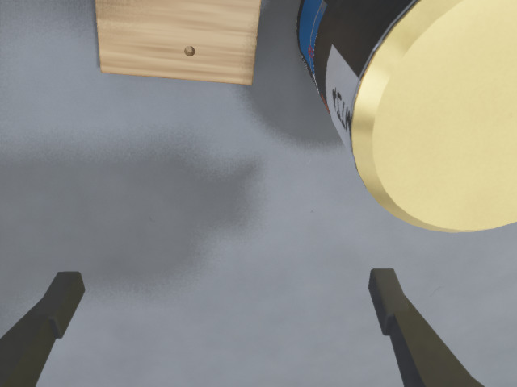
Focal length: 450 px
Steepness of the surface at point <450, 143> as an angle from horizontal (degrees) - 0 deg
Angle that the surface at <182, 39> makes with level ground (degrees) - 0 deg
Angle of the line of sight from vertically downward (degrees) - 33 deg
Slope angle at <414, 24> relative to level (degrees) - 45 deg
